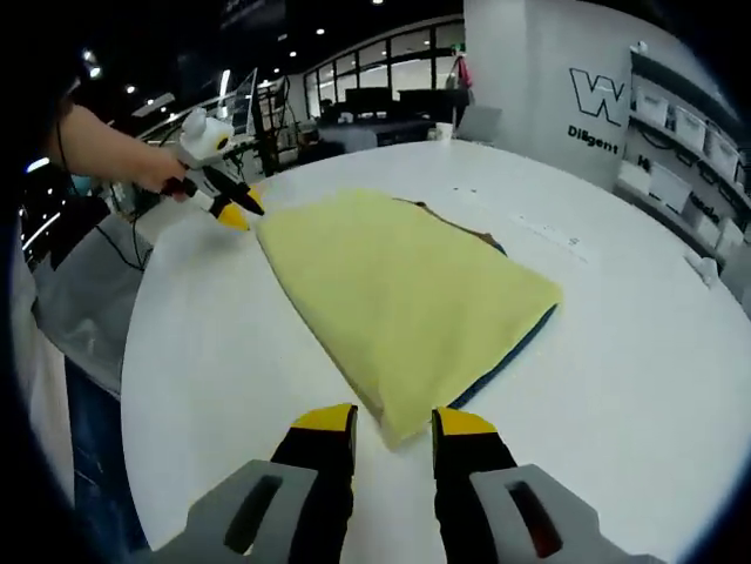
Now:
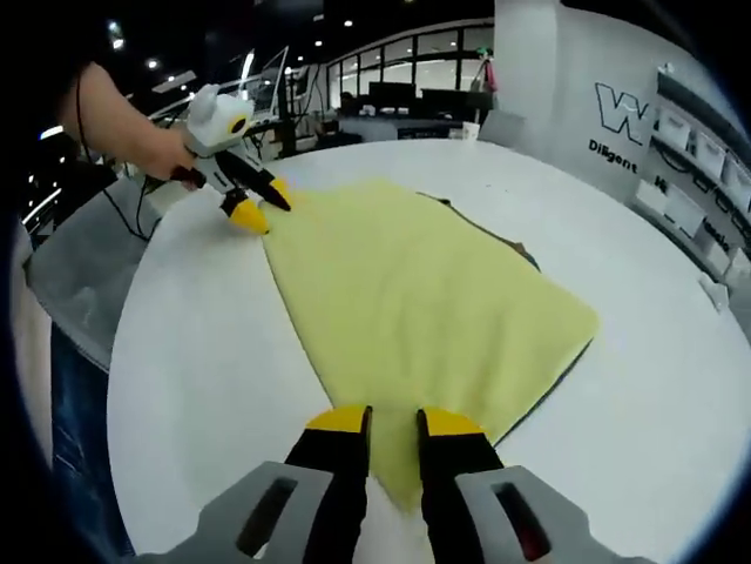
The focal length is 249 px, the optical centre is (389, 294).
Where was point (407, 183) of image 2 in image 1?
[382, 191]
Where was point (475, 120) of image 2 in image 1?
[453, 118]
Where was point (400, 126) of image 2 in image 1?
[379, 131]
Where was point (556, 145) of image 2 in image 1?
[535, 134]
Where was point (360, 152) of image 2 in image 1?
[338, 164]
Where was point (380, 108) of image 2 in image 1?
[358, 114]
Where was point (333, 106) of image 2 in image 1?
[313, 115]
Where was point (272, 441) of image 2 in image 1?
[270, 432]
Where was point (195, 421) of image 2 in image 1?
[204, 423]
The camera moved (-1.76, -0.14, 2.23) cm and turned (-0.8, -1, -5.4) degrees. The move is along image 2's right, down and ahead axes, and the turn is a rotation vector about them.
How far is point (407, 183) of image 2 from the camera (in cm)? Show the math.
Same point in image 1: (382, 191)
Lens distortion: too large to triangulate
Depth by eye ≈ 37.5 cm
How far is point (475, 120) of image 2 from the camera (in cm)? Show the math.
Same point in image 1: (453, 118)
Lens distortion: too large to triangulate
Depth by eye ≈ 200.9 cm
